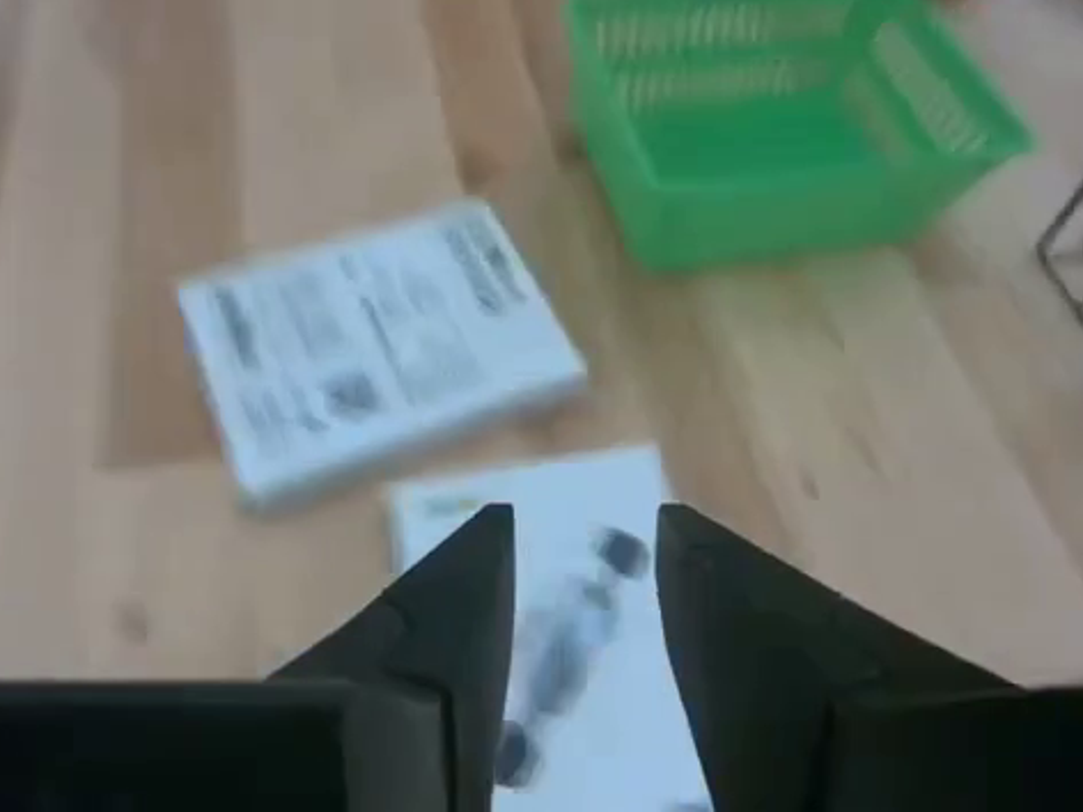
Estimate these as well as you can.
> How much is the width of the white box at (379, 338)?
(A) 0.067 m
(B) 0.039 m
(C) 0.117 m
C
